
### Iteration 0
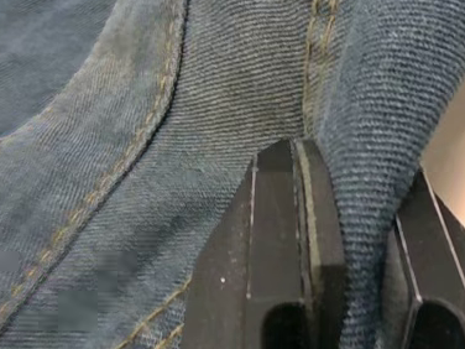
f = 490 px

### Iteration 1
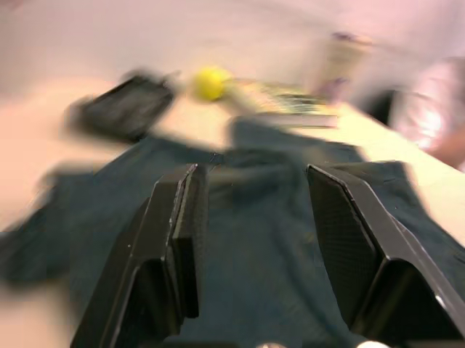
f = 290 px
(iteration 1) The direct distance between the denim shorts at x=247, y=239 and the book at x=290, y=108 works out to 37.9 centimeters.
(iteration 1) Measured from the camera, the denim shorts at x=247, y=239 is 27.8 centimeters away.
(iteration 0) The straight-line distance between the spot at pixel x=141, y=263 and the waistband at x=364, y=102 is 5.8 centimeters.
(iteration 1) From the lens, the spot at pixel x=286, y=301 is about 23.2 centimeters away.
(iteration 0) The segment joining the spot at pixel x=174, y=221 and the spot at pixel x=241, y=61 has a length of 3.8 centimeters.
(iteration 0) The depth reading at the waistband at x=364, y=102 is 7.0 centimeters.
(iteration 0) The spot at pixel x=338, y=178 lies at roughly 6.8 centimeters from the camera.
